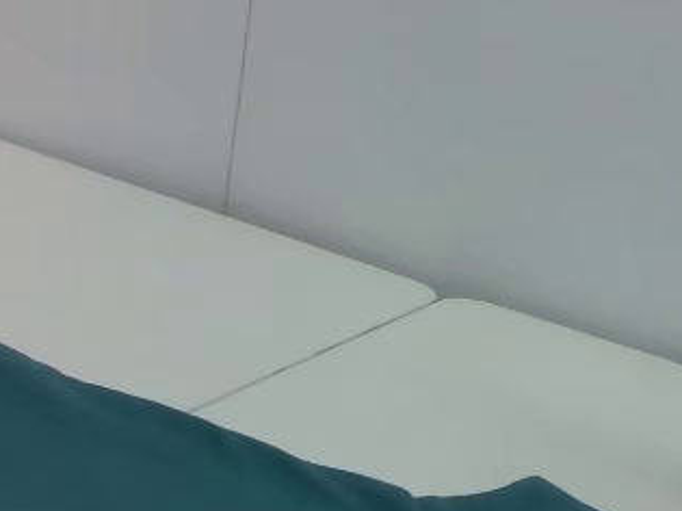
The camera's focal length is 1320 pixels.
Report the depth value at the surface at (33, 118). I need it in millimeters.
That's 1033 mm.
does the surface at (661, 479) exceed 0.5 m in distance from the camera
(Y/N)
Y
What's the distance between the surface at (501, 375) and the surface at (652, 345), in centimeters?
Around 15.6 cm.
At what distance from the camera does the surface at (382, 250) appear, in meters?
The depth is 0.921 m.
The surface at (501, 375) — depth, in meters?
Around 0.738 m.
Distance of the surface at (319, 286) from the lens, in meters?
0.837 m.
